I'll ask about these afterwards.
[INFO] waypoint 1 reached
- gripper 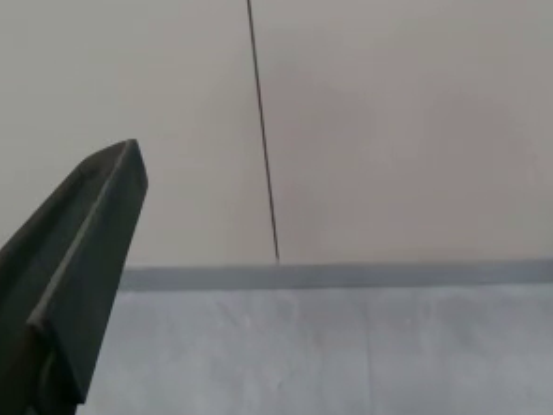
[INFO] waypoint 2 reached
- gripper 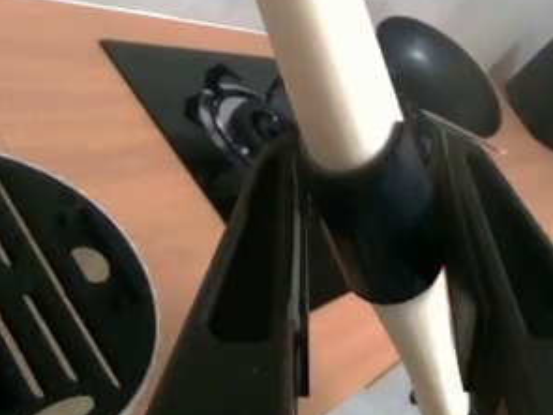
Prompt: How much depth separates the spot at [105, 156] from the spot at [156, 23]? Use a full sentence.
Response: Along the optical axis, the spot at [156, 23] lies beyond the spot at [105, 156] by 10.4 inches.

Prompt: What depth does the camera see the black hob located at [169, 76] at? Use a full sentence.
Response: In camera coordinates, the black hob located at [169, 76] has a depth of 33.0 inches.

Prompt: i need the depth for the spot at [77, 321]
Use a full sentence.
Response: The camera sees the spot at [77, 321] at a depth of 9.8 inches.

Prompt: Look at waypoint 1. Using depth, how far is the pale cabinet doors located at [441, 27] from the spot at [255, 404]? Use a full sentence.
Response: The spot at [255, 404] lies at a distance from the pale cabinet doors located at [441, 27] of about 21.2 inches.

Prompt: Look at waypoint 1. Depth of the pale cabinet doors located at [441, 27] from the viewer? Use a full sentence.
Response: The pale cabinet doors located at [441, 27] appear at a camera distance of 24.0 inches.

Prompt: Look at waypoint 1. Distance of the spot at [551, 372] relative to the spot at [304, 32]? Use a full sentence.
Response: As the crow flies, the spot at [304, 32] to the spot at [551, 372] is 22.8 inches.

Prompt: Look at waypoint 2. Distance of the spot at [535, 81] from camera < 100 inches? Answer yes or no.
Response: yes

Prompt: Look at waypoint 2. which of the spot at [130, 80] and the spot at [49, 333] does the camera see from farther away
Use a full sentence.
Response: Of the two, the spot at [130, 80] and the spot at [49, 333], the farther is the spot at [130, 80].

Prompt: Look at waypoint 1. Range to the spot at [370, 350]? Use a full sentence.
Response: The camera is separated from the spot at [370, 350] by 34.6 inches.

